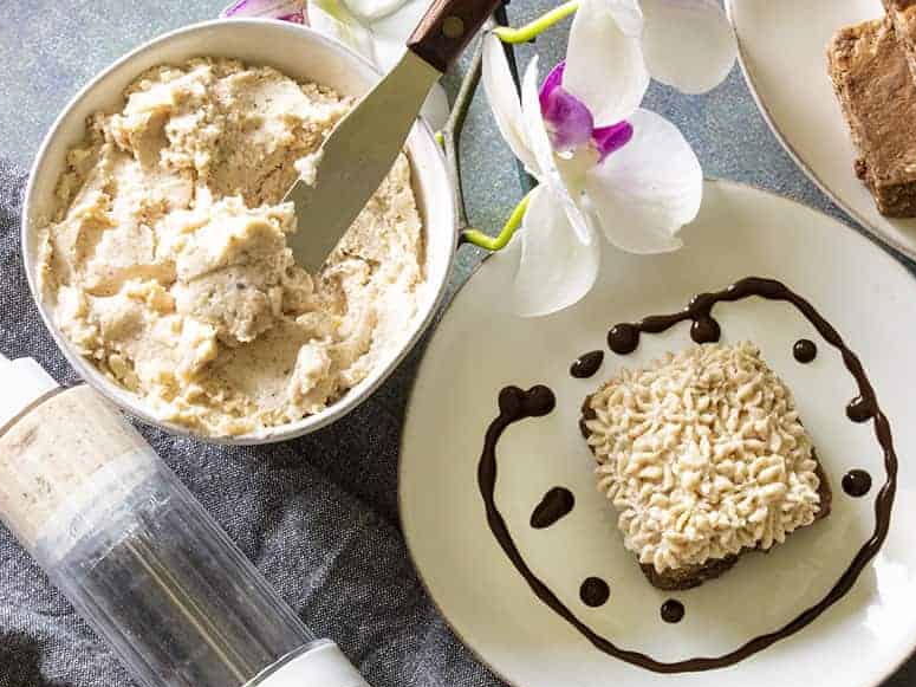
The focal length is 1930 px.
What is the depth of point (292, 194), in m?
0.533
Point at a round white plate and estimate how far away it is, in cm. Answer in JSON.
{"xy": [754, 583], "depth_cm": 59.5}
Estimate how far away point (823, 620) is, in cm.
59.2
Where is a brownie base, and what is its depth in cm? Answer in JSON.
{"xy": [712, 564], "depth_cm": 58.5}
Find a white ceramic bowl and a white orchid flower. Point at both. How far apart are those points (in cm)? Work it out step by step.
White ceramic bowl: pixel (294, 63), depth ≈ 55.2 cm
White orchid flower: pixel (585, 182), depth ≈ 56.9 cm
Gap in the image plane ≈ 9.0 cm
Depth gap = 56.9 - 55.2 = 1.7 cm
Distance = sqrt(gap in the image plane^2 + depth gap^2) = sqrt(9.0^2 + 1.7^2) = 9.2 cm
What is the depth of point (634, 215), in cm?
57.1
